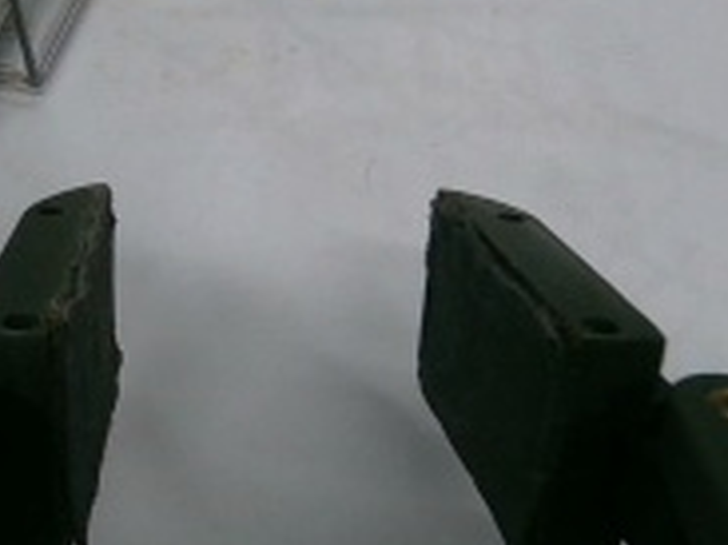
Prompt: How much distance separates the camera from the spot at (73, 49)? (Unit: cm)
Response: 14.6 cm

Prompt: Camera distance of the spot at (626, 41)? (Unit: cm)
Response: 16.2 cm

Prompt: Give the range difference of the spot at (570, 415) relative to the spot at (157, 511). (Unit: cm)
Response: -3.0 cm

